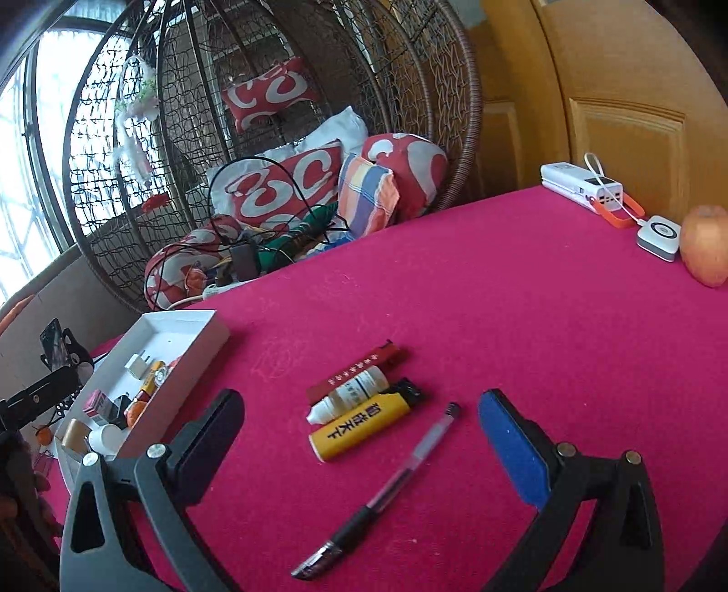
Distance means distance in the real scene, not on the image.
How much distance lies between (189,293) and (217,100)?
764 mm

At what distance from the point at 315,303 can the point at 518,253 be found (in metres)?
0.237

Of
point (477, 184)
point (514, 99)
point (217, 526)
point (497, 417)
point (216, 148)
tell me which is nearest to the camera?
point (497, 417)

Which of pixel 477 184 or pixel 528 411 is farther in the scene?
pixel 477 184

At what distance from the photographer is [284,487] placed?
0.156 meters

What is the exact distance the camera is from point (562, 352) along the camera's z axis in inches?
6.40

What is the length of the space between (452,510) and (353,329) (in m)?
0.181

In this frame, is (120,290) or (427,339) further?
(120,290)

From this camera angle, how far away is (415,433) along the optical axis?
6.40 inches

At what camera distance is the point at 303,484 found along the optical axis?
6.11 inches

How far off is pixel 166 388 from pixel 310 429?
0.548ft

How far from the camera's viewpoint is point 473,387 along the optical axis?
0.173 m

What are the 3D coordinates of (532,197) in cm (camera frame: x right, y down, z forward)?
(27.1, -17.6, 35.9)

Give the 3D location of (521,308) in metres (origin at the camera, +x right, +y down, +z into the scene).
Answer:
(0.136, 0.000, 0.210)

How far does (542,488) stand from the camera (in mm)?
54

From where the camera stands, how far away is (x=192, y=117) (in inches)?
26.54

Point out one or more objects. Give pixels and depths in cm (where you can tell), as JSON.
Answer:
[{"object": "phone stand", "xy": [57, 349]}, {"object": "flat red strip", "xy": [355, 371], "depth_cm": 20.6}, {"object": "white power bank", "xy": [580, 187], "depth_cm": 28.1}, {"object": "black pen", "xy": [387, 492], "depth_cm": 13.3}, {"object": "apple", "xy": [705, 246]}, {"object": "small white bottle", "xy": [351, 394], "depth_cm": 18.2}]

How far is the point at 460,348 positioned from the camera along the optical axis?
20.4 cm
